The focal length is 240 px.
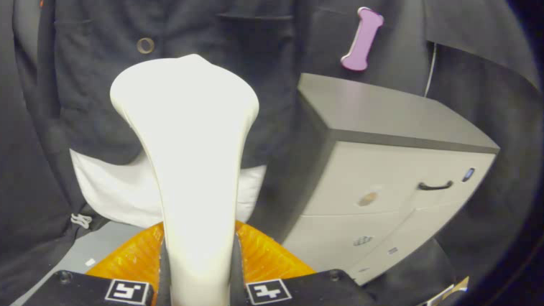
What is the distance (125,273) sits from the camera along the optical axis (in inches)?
2.77

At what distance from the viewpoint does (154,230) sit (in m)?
0.113

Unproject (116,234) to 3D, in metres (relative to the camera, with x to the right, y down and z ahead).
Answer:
(-0.347, 0.235, 0.438)

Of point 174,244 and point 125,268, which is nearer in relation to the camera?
point 125,268

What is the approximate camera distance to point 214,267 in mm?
95

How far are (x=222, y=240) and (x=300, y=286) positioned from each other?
0.048m

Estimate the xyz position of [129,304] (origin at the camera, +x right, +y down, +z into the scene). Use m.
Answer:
(-0.038, 0.056, 0.048)

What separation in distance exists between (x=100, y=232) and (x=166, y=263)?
20.29 inches

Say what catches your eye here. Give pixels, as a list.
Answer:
- grey-topped drawer cabinet (384, 162)
- garment steamer (187, 155)

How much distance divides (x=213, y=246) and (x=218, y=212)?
0.065 ft

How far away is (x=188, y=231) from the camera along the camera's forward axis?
0.327 feet

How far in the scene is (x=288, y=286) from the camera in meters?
0.072

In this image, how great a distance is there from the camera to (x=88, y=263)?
335 mm

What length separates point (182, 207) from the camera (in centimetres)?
10.3

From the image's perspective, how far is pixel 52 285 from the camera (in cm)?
4.0

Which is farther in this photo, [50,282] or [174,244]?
[174,244]

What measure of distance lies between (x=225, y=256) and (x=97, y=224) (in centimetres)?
54.0

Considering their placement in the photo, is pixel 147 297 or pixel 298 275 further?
pixel 298 275
